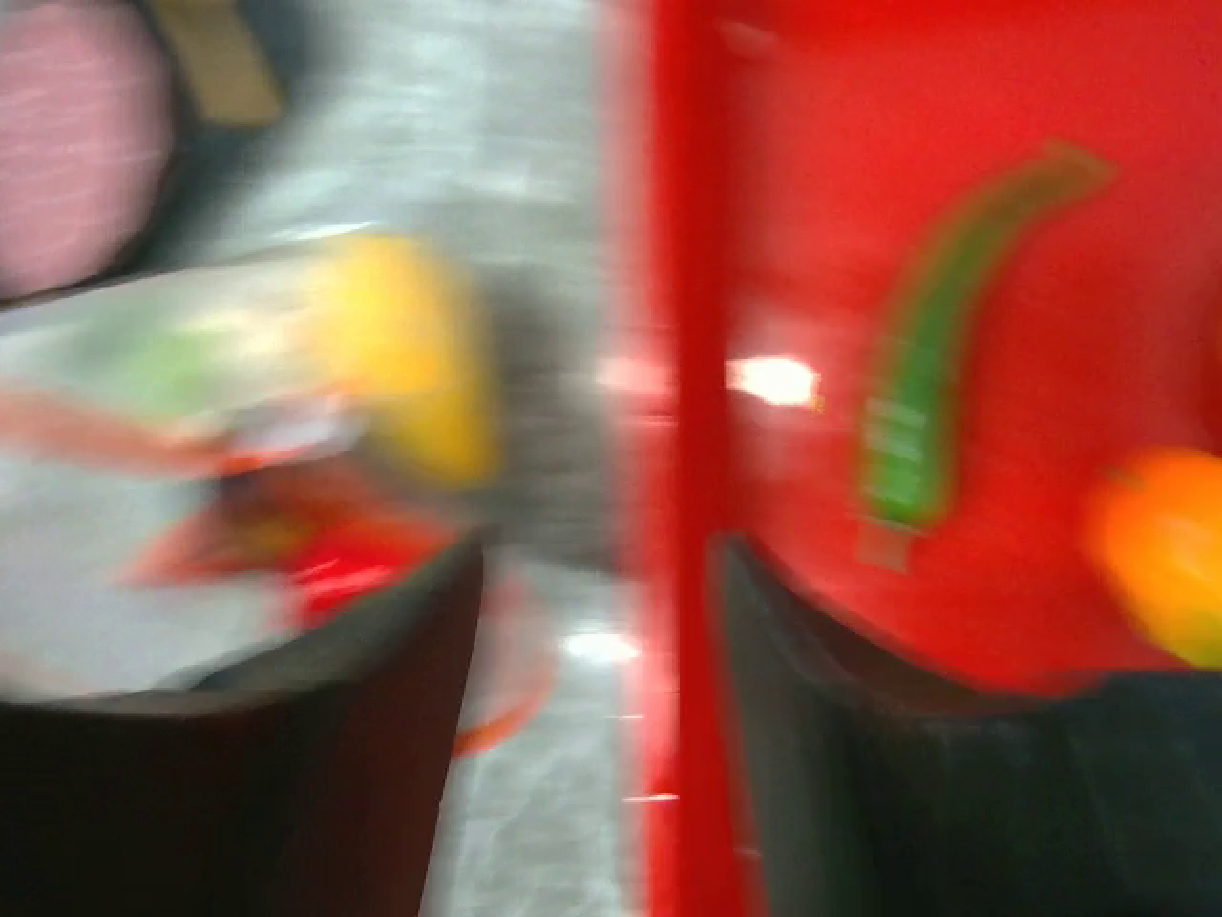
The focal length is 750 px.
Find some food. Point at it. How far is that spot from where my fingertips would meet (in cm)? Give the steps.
Where the fingertips would meet: at (598, 548), depth ≈ 14.9 cm
Food: at (1156, 511), depth ≈ 24.8 cm
Ahead = object depth − fingertip depth = 24.8 − 14.9 = 9.9 cm
Right of the fingertips ≈ 18.2 cm
Down from the fingertips ≈ 0.0 cm
Straight-line distance = √(ahead² + right² + down²) = √(9.9² + 18.2² + 0.0²) = 20.7 cm
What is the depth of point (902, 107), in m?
0.316
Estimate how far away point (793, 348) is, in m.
0.333
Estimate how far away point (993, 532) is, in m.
0.305
